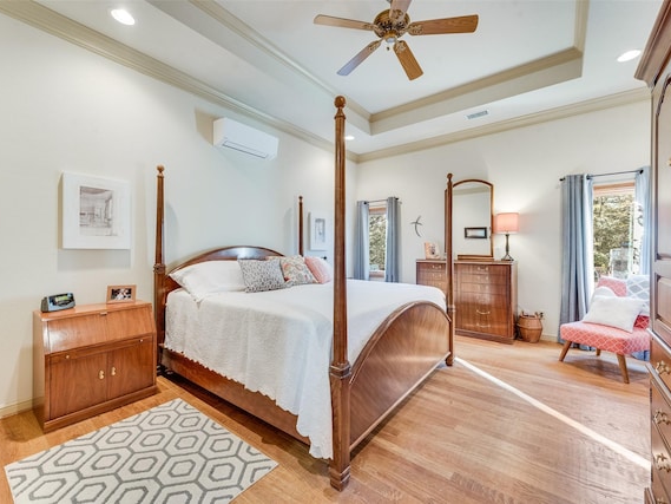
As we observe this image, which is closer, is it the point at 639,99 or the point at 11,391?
the point at 11,391

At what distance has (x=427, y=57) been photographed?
10.8ft

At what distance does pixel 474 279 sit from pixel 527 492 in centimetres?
289

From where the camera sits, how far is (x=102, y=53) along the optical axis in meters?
2.64

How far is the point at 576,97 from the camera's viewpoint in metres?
3.67

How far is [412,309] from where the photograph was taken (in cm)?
248

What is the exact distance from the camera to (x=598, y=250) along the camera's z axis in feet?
13.1

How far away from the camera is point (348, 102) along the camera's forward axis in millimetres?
4327

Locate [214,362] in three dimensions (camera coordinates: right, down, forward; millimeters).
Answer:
(-904, 821, 2339)

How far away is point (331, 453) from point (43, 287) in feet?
7.95

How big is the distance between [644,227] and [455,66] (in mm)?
2662

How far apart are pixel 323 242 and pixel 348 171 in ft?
5.08

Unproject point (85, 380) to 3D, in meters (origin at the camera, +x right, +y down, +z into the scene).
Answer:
(-1.75, 0.90, 2.19)

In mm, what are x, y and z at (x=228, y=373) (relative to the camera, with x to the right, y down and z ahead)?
(-757, 852, 2216)

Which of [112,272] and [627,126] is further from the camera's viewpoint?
[627,126]

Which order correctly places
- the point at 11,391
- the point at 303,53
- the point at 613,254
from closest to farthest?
the point at 11,391 → the point at 303,53 → the point at 613,254

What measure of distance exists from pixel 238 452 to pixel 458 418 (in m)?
1.49

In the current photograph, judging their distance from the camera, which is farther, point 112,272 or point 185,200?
point 185,200

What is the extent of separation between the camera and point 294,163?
4.57m

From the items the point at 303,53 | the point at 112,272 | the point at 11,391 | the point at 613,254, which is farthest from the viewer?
the point at 613,254

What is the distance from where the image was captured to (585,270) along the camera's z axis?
12.3ft

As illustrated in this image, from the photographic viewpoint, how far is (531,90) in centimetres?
349

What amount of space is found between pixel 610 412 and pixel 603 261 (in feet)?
7.71
